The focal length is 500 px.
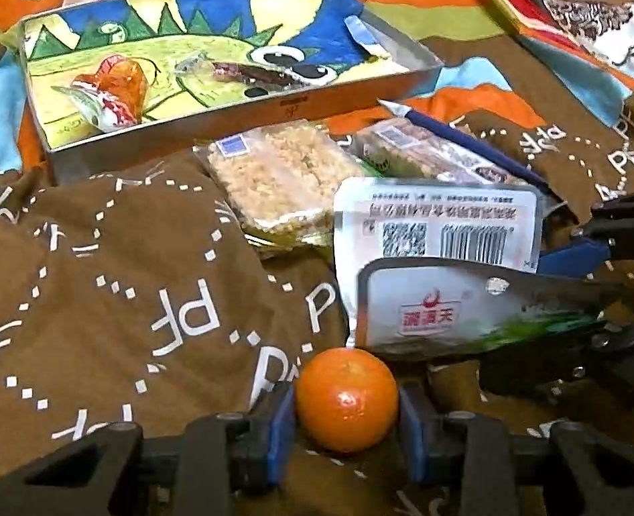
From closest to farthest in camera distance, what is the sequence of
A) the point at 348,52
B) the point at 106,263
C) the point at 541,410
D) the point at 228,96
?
the point at 541,410
the point at 106,263
the point at 228,96
the point at 348,52

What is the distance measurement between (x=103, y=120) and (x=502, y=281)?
0.264m

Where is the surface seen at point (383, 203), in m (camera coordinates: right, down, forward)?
(0.027, -0.022, 0.200)

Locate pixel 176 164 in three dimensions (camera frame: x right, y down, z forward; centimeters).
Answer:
(-8.0, -5.3, 27.0)

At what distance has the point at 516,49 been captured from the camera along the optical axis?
0.499 meters

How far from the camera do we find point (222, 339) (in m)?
0.187

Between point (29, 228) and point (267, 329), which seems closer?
point (267, 329)

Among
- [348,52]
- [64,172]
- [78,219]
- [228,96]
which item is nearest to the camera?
[78,219]

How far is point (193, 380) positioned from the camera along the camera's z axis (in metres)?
0.175

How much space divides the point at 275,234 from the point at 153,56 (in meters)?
0.301

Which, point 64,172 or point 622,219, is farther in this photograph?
point 64,172

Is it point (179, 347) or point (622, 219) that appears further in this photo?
point (622, 219)

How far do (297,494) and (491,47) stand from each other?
1.711 feet

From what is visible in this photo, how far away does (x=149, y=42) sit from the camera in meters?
0.445

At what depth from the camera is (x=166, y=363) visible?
0.590 ft

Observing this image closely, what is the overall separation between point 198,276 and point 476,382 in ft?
0.391

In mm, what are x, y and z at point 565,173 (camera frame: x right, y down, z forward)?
(165, -58, 298)

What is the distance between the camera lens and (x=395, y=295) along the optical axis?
15.4 cm

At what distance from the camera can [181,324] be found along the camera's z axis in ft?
0.622

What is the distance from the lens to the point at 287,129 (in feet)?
0.983

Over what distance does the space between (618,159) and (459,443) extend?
0.352m

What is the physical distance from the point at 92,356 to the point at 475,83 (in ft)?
1.350

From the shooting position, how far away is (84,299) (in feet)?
0.632
